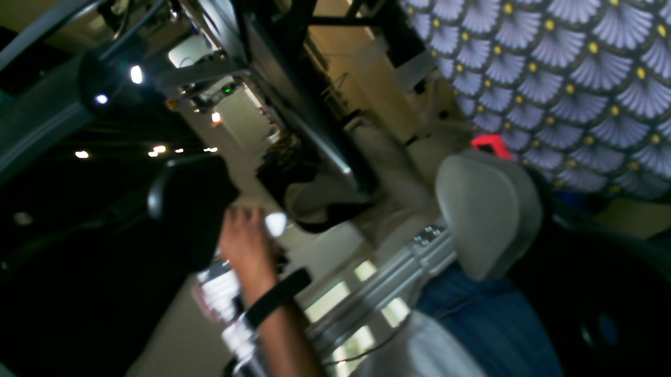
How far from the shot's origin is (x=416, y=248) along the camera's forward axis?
595 mm

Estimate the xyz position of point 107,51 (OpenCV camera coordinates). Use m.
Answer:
(-0.275, -0.165, 0.331)

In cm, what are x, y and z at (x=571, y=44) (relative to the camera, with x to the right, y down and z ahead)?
(12.9, -8.2, 15.7)

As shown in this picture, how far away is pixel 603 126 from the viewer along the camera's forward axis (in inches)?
6.74

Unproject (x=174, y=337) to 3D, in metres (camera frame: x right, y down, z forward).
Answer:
(-1.554, 1.379, 2.654)

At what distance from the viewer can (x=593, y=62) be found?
0.15 meters

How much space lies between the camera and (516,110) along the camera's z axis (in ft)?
0.72

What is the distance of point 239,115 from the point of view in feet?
10.15

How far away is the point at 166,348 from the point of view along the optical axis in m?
2.63

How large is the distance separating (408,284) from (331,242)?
2.58m

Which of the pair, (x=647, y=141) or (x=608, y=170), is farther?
(x=608, y=170)

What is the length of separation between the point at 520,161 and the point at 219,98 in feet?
10.92

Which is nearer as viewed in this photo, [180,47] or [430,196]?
[430,196]

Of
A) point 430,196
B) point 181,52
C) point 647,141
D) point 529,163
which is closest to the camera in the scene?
point 647,141

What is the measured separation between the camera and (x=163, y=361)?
2.62m

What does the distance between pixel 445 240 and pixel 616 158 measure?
420 mm

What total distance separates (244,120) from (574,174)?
3229mm

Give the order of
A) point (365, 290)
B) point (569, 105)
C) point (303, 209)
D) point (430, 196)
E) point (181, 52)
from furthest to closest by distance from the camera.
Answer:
point (181, 52), point (303, 209), point (430, 196), point (365, 290), point (569, 105)

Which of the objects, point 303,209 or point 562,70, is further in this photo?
point 303,209

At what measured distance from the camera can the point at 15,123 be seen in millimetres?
254

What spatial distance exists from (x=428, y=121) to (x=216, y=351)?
278.3cm

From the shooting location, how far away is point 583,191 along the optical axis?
21.8cm

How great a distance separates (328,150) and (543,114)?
31.0 centimetres
